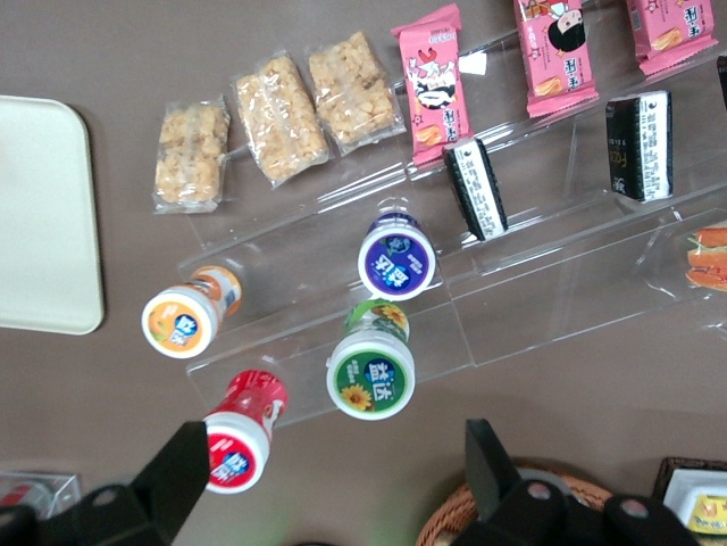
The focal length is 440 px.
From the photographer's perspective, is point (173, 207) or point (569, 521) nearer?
point (569, 521)

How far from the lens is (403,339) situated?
0.295 m

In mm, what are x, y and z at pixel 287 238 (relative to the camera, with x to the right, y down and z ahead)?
(-89, -39, 486)

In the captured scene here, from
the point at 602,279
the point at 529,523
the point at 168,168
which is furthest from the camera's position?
the point at 602,279

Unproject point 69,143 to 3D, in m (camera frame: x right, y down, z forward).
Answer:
(-0.327, -0.142, 0.474)

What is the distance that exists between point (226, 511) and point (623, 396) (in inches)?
21.14

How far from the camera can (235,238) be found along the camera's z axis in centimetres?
49.0

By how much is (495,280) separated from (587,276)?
97 millimetres

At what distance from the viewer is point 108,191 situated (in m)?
0.487

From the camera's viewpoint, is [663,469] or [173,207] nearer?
[173,207]

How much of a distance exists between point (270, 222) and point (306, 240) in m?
0.043

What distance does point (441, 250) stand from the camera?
1.558 feet

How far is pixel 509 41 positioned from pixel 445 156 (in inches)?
7.16

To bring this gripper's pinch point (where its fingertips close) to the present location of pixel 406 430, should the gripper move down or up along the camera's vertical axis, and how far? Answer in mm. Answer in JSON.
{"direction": "down", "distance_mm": 143}

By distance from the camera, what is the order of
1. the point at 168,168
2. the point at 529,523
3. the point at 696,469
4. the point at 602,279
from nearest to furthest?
the point at 529,523 < the point at 168,168 < the point at 602,279 < the point at 696,469

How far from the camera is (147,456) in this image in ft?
1.915

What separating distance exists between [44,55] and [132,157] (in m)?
0.130

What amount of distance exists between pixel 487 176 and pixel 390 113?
0.122 meters

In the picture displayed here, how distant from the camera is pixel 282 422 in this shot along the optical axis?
387 mm

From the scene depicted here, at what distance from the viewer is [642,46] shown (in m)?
0.367

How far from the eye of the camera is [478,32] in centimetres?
41.7

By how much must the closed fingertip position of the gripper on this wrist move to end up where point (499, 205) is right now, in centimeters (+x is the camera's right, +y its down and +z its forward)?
(10.7, -10.4, 17.1)

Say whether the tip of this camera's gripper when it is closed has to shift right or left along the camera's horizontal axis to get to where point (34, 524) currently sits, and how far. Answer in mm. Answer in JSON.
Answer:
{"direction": "left", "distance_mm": 63}

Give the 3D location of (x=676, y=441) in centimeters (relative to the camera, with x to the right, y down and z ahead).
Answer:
(37.4, 20.4, 52.6)

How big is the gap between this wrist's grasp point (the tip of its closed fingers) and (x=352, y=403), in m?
0.123

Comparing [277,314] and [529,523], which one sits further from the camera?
[277,314]

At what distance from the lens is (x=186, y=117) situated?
0.435 meters
